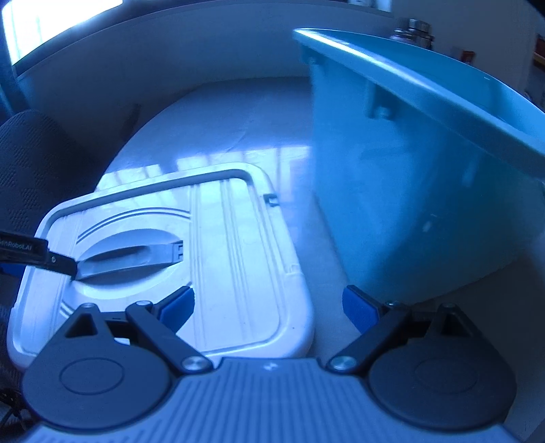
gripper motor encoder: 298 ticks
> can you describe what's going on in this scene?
a black two-fingered gripper is reaching in from the bottom of the view, near a white plastic-looking panel with rounded corners and a grey strip in an oval recess. a big blue bin-like object stands on the right, and the surface behind is shiny and bluish grey.
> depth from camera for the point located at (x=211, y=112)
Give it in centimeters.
Around 44.3 cm.
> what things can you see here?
a white rounded panel with a grey strip, a large blue bin-like object, a bluish-grey surface and black gripper fingers.
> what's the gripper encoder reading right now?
298 ticks
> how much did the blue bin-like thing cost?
can't tell from the photo
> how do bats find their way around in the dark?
most bats use echolocation, making high-pitched calls and listening for the echoes.
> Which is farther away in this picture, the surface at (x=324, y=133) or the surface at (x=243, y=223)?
Looks like the surface at (x=243, y=223).
